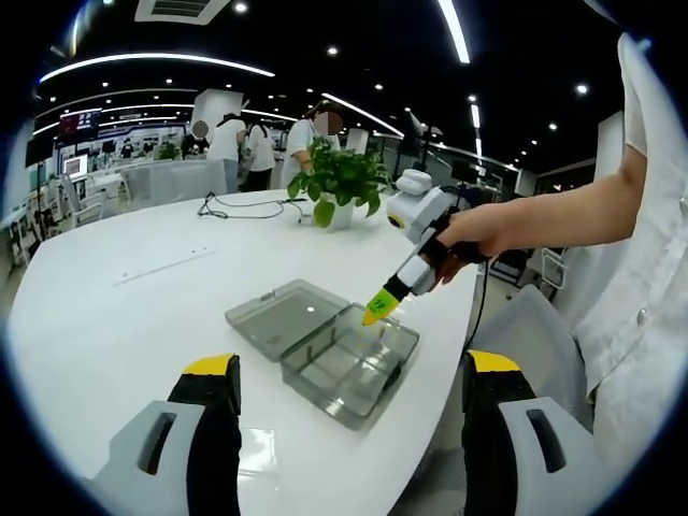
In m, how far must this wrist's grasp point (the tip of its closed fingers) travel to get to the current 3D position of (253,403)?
0.177

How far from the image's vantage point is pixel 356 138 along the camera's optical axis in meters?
4.956

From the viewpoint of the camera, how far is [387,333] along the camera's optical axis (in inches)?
12.68

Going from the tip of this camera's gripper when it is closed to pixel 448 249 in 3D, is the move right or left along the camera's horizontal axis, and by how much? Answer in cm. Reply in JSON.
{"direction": "right", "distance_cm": 11.3}

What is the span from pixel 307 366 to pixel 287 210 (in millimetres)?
771

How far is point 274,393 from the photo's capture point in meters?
0.220

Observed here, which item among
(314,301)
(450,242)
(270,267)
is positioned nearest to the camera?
(450,242)

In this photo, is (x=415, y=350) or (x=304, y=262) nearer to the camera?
(x=415, y=350)

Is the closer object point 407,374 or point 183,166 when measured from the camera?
point 407,374

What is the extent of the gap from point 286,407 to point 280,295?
19.2 centimetres

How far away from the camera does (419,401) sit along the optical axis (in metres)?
0.240

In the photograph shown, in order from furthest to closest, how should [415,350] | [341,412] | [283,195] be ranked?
[283,195]
[415,350]
[341,412]

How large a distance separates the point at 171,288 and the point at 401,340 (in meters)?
0.417

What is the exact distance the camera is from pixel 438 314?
43.1 centimetres

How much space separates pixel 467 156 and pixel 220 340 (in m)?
5.943

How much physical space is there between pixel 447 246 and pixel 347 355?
0.198 meters

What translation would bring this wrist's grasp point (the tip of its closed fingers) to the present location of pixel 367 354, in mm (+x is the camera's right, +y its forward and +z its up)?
(22, 193, -83)

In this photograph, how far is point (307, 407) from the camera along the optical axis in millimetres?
213

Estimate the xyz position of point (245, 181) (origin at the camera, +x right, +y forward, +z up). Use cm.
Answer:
(-125.7, 244.4, 91.8)

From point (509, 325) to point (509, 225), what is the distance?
0.578 feet

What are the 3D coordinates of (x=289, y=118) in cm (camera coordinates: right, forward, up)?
(-149.8, 481.1, 347.2)

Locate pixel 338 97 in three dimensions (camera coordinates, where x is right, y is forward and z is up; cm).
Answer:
(-25.7, 428.0, 366.7)

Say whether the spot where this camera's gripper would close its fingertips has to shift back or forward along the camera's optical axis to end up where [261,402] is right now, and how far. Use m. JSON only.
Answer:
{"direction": "forward", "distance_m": 0.089}

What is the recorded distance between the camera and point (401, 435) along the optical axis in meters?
0.193

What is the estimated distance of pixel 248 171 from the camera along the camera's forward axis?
7.807ft

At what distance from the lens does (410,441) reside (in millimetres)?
185
